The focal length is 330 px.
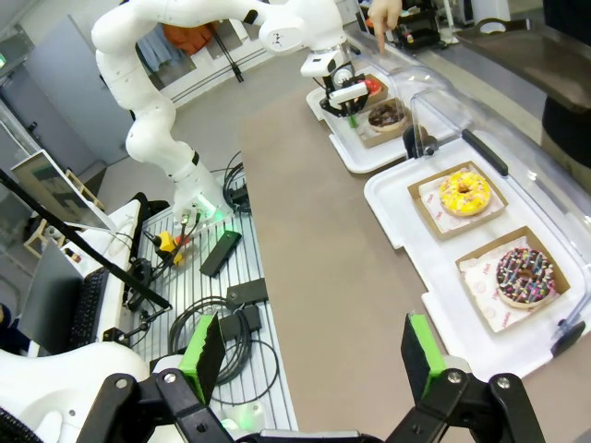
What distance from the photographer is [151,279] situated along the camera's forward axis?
97.0 cm

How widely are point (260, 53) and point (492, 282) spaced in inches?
161.92

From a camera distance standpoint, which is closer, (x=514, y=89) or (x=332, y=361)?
(x=332, y=361)

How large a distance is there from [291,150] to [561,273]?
69.5 centimetres

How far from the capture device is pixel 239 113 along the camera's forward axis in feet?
10.133

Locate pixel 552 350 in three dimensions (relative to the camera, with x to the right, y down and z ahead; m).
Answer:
(0.335, 0.159, 0.325)

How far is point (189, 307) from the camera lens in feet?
2.722

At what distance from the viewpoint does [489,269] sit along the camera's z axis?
1.504ft

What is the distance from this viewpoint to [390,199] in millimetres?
621

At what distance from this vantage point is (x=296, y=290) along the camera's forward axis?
59.3cm

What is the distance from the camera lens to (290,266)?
63.4cm

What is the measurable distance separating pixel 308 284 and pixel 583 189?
1.538 feet

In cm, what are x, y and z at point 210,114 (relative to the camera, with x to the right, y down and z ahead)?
(-93.9, -123.7, 341.2)

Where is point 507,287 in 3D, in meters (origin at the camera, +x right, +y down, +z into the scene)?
(0.294, 0.082, 0.398)

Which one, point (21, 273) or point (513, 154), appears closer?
point (513, 154)

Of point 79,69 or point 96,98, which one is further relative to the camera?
point 96,98

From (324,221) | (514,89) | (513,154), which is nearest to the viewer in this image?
(513,154)

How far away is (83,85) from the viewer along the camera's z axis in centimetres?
335.6

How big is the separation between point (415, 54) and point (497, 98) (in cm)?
110.9

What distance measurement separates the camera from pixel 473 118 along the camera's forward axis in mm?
416

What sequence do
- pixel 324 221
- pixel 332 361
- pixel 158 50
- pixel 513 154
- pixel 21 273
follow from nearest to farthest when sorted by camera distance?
pixel 513 154 < pixel 332 361 < pixel 324 221 < pixel 21 273 < pixel 158 50

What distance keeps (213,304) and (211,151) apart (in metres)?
2.268

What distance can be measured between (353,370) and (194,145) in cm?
299.8
